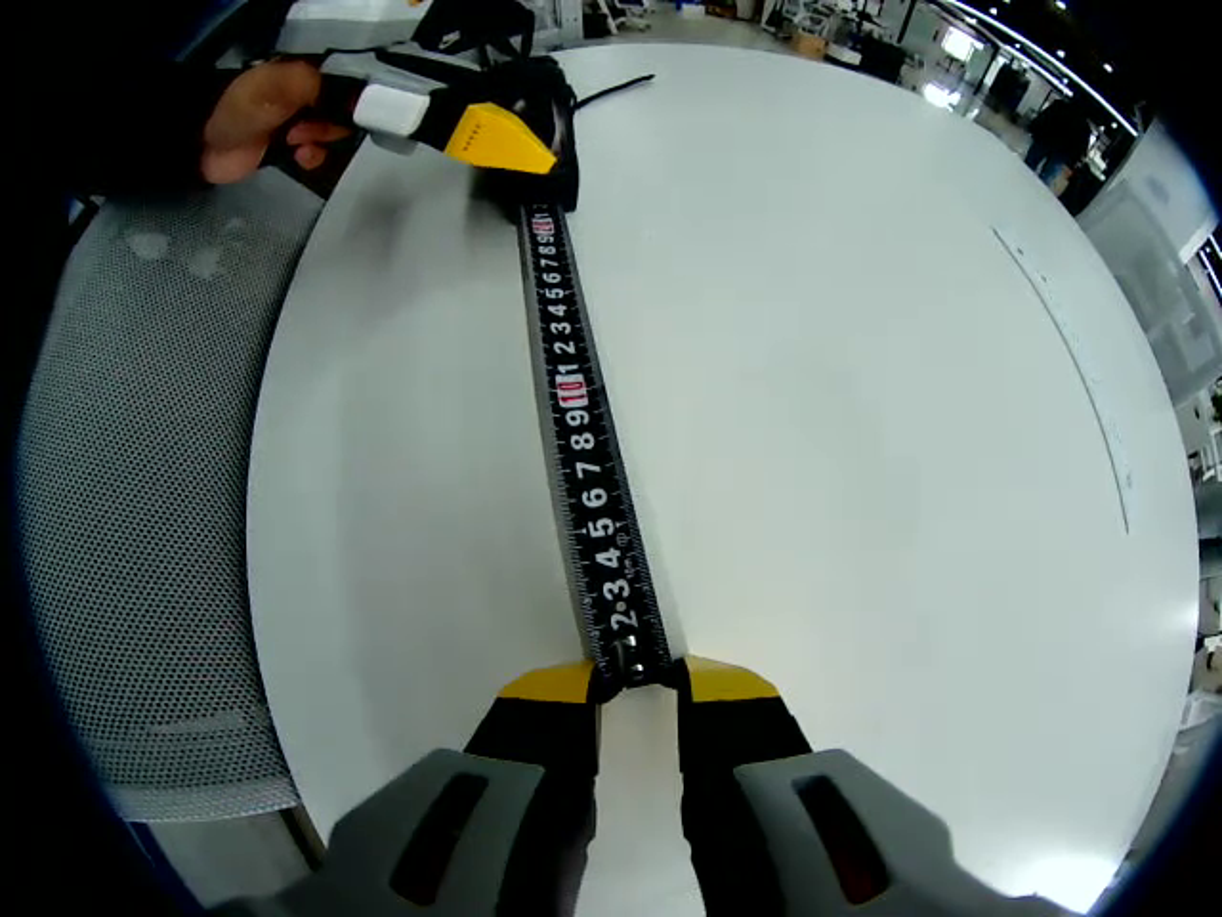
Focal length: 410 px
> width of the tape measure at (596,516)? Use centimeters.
About 2.3 centimeters across.
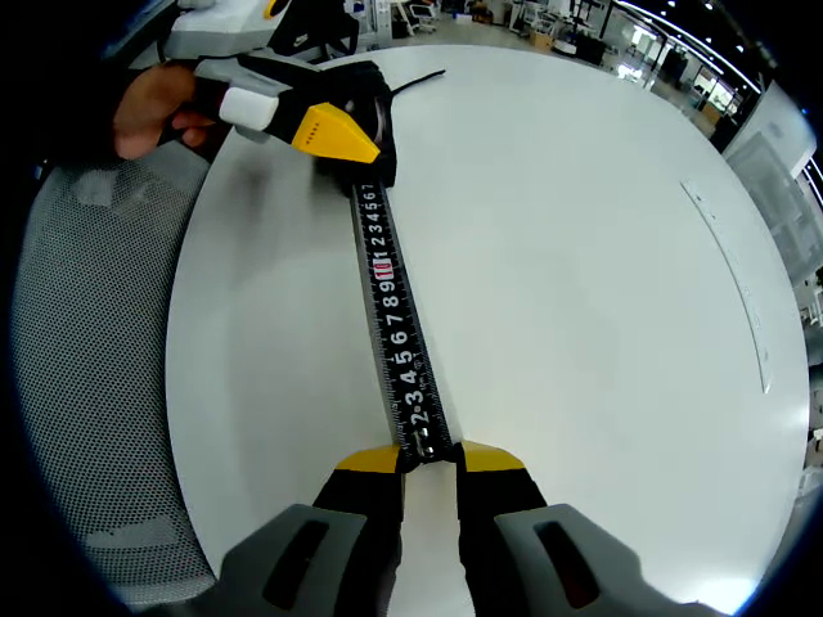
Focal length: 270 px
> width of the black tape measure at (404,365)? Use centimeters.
About 2.3 centimeters across.
